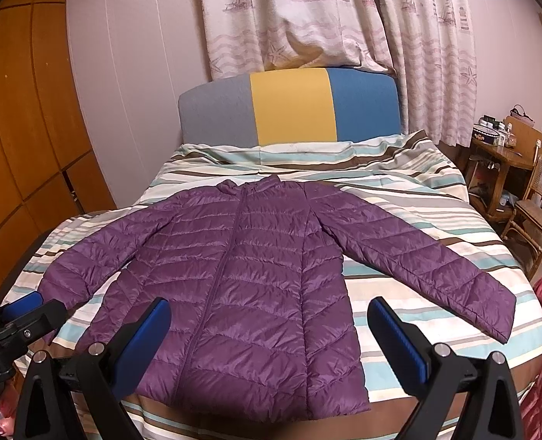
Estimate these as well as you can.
What's the depth to pixel x=457, y=191 (centimeters)? -> 68.3 centimeters
Estimate the distance from the camera to pixel x=282, y=109. Give it in centimeters. -> 104.4 centimeters
How far does the camera sit from pixel x=179, y=78 (centimeters)? -> 119.3 centimeters
Of the two, pixel x=148, y=294 and pixel x=398, y=238, which is closest to the camera? -> pixel x=148, y=294
